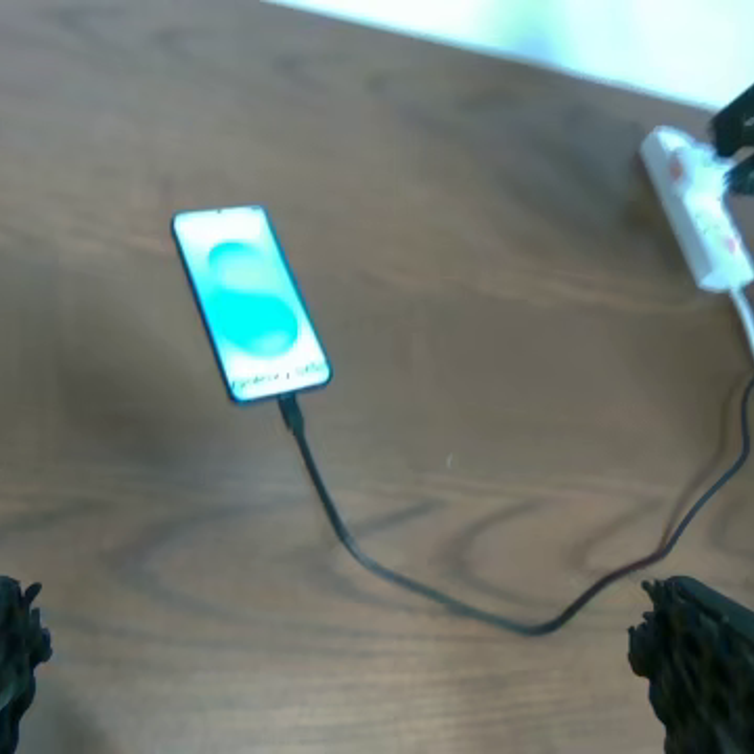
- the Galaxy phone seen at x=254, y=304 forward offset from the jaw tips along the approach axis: 39 centimeters.
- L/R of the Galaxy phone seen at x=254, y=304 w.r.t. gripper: Left.
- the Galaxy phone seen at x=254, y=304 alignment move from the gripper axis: Left 6 centimeters, then down 9 centimeters.
